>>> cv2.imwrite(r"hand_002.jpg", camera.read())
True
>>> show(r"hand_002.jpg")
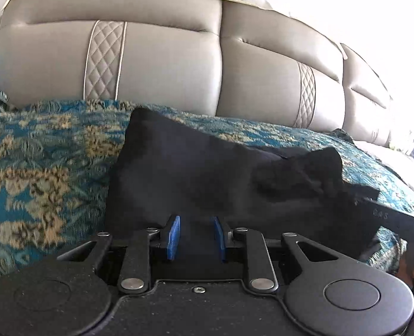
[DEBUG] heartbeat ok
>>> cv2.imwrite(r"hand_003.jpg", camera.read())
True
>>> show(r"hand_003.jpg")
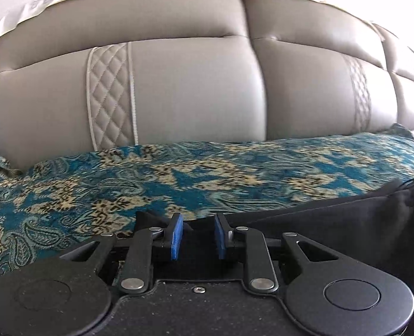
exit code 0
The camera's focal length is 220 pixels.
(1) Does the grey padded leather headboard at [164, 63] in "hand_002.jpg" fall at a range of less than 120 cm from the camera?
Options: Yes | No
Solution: Yes
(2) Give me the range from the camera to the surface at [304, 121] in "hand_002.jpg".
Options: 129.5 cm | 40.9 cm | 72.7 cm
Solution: 72.7 cm
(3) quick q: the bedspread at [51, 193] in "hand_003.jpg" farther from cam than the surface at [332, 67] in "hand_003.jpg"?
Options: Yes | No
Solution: No
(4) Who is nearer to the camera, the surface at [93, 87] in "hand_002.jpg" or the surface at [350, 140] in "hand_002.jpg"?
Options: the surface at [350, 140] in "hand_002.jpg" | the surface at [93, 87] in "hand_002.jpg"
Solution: the surface at [93, 87] in "hand_002.jpg"
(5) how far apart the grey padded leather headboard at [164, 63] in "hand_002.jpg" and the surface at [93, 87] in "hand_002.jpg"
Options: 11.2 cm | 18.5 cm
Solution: 18.5 cm
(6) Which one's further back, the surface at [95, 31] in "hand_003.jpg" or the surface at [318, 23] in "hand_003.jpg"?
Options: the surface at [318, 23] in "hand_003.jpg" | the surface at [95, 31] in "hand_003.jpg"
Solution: the surface at [318, 23] in "hand_003.jpg"
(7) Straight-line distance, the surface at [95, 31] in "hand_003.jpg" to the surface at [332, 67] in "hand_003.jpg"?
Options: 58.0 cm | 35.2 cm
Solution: 58.0 cm
